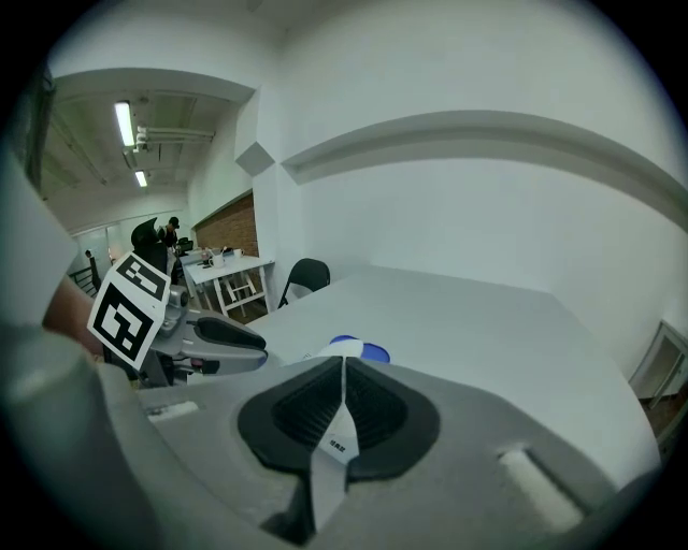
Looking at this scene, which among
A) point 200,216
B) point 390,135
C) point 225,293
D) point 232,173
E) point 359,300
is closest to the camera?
point 359,300

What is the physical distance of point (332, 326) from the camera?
40.0 cm

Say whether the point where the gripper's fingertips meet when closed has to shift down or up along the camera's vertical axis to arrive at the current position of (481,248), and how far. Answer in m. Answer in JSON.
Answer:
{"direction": "up", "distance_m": 0.175}

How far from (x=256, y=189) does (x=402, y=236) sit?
1218mm

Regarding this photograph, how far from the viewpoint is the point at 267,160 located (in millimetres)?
951

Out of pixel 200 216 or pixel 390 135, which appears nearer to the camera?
pixel 390 135

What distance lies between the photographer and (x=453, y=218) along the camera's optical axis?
0.646 m

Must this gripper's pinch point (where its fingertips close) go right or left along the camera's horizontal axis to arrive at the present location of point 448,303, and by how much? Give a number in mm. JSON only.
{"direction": "right", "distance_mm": 341}

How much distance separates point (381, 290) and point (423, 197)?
50.5 centimetres

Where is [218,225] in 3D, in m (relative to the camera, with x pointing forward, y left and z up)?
(2.432, 2.318, 0.919)

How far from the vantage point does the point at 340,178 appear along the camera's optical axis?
2.989 ft

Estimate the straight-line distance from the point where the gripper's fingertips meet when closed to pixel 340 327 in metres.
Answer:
0.300

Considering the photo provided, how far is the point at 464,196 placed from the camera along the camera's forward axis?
1.923ft

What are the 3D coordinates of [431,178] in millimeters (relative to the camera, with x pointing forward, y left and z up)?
(645, -399, 455)

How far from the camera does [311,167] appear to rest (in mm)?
1006

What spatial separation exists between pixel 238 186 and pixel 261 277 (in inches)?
46.86

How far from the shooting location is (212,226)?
2.689 meters

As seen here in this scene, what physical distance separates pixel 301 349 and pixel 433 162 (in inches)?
35.40

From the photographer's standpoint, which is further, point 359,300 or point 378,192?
point 378,192

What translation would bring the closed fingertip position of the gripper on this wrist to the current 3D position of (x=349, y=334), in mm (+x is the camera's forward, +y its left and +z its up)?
(261, -15, -86)

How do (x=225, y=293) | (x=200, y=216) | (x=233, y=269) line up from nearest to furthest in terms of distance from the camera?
1. (x=233, y=269)
2. (x=225, y=293)
3. (x=200, y=216)

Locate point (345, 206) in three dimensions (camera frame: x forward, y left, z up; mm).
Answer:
(950, 6, 422)

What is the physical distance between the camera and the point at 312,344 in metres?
0.335

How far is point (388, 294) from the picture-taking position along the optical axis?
56.4 cm

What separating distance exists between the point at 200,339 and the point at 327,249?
1030mm

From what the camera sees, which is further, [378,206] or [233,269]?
[233,269]

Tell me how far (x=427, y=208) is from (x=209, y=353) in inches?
34.56
